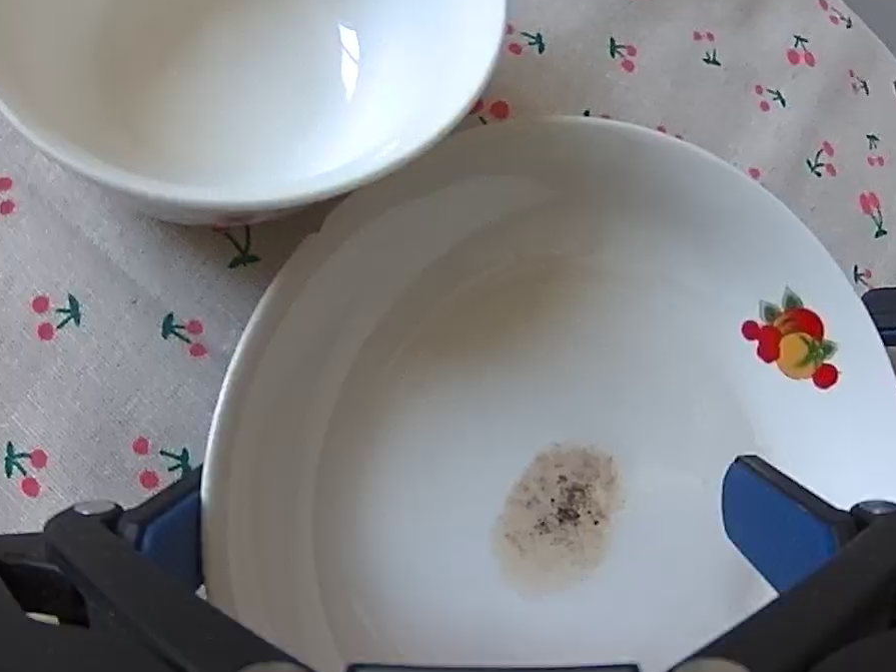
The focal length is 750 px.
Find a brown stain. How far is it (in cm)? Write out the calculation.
Pixel: (553, 528)
Opposite edges: (530, 592), (583, 446)
Size in pixels = sqrt((583 - 530)^2 + (592 - 446)^2) = 155 px
Physical size: about 3.8 cm
Distance from the camera = focal length * physical size / size in pixels = 750 * 3.8 / 155 = 18.4 cm
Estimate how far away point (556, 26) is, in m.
0.221
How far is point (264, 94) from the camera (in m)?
0.178
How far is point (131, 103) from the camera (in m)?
0.165
